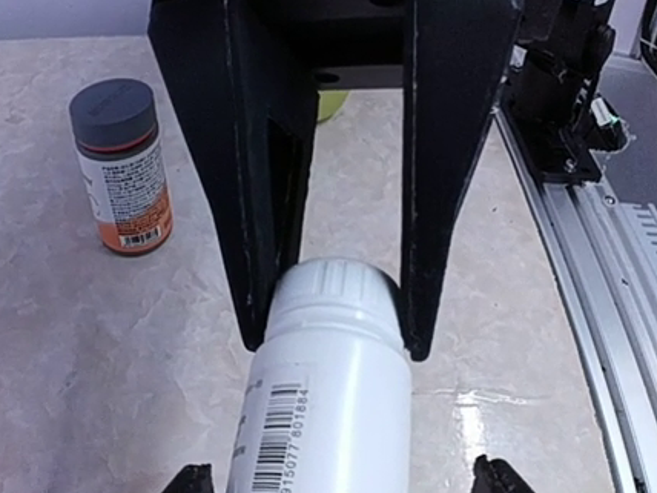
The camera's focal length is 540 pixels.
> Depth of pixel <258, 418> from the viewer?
9.1 centimetres.
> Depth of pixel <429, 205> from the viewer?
10.1 centimetres.
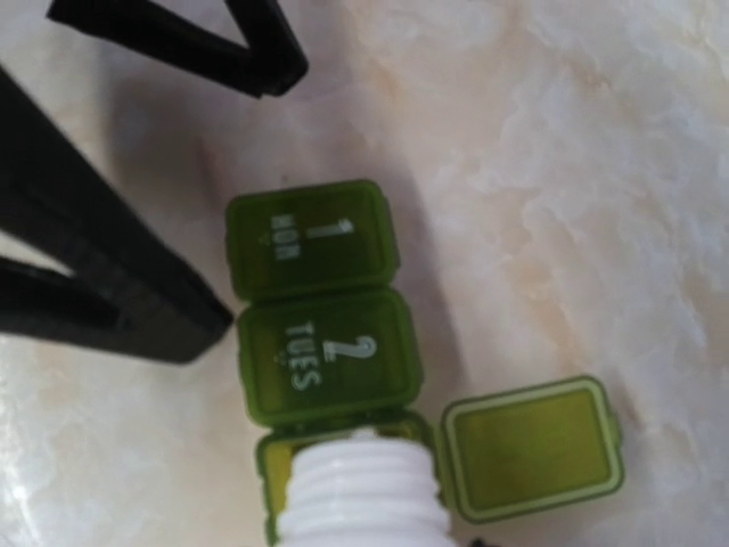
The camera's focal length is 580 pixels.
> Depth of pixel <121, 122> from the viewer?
17.8 centimetres.
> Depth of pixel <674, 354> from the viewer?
16.1 centimetres.
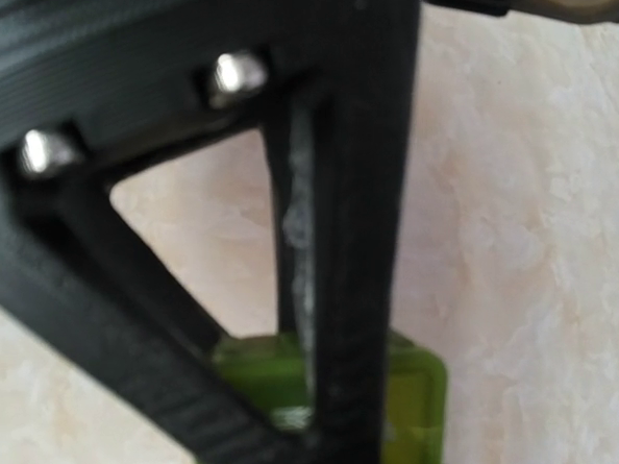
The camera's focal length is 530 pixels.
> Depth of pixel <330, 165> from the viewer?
6.1 centimetres.
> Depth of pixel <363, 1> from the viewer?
5.1 centimetres.
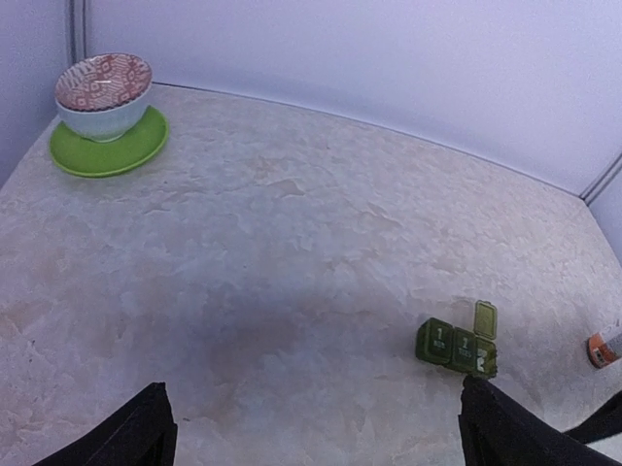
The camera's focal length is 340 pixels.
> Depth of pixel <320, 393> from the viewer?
25.2 centimetres.
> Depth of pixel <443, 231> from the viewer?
42.5 centimetres.
